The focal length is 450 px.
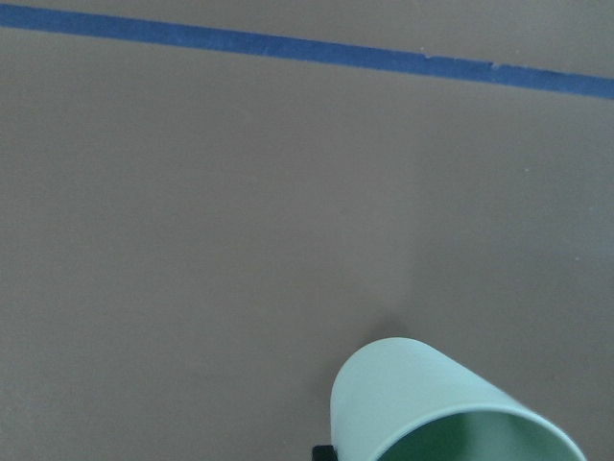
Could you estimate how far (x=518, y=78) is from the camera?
0.21 meters

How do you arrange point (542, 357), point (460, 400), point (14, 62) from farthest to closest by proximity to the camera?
point (542, 357) → point (14, 62) → point (460, 400)

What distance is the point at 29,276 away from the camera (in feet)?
0.66

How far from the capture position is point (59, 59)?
0.644 feet

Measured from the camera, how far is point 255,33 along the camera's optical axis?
0.662 ft

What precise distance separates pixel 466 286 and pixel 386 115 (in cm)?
9.0

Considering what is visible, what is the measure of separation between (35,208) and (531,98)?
0.772 ft

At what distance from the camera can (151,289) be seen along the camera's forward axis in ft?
0.67

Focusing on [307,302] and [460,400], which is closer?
[460,400]

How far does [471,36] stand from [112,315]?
0.21 metres

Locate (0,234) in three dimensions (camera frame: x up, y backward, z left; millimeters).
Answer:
(-1, -198, 137)

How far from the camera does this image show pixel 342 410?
16.8 cm

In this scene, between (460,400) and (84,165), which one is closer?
(460,400)

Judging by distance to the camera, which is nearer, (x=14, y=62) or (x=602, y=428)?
(x=14, y=62)

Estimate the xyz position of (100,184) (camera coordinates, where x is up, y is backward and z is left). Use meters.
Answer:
(0.021, -0.200, 0.093)

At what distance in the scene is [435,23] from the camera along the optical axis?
0.21m

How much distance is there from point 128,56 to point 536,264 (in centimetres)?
21.4

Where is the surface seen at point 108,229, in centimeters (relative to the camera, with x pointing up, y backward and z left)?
(0.2, -20.1, 8.9)

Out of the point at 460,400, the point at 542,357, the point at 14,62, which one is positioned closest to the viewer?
the point at 460,400

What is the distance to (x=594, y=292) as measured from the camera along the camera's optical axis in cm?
21.8

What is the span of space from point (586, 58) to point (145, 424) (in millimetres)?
271

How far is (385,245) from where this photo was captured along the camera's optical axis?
8.27 inches

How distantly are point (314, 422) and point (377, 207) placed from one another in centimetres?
10.6
